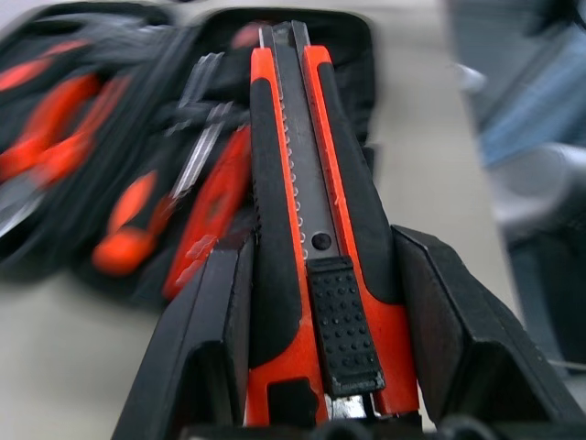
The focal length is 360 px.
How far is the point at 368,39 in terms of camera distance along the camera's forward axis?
0.249 metres

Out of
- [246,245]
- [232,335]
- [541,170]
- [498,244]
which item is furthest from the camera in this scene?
[541,170]

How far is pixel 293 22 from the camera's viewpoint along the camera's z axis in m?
0.160

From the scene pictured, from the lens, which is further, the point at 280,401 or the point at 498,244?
the point at 498,244

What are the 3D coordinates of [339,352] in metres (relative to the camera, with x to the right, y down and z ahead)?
(0.009, 0.027, 0.074)

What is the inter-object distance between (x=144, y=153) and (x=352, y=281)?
0.160m

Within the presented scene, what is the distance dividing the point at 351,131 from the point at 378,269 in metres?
0.049

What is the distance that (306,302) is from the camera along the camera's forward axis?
3.19 inches

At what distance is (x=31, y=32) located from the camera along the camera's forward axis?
0.276 metres

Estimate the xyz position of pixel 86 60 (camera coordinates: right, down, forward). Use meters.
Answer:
(-0.143, -0.111, 0.248)

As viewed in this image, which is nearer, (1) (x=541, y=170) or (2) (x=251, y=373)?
(2) (x=251, y=373)

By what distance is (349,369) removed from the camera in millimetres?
72

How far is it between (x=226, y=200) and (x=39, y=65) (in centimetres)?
17.5

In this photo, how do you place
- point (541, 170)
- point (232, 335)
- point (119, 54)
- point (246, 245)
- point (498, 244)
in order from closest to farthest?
point (232, 335) < point (246, 245) < point (498, 244) < point (119, 54) < point (541, 170)

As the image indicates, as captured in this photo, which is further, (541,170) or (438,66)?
(541,170)

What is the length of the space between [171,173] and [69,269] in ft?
0.220

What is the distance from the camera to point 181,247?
6.56 inches

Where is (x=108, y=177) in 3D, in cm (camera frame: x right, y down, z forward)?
(-9.6, -2.3, 18.6)

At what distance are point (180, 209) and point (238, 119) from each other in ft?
0.217

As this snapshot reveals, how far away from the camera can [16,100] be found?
22.2 centimetres

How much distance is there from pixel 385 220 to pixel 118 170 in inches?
5.99

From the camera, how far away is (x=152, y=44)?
0.256 m

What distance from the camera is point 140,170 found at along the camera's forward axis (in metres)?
0.191
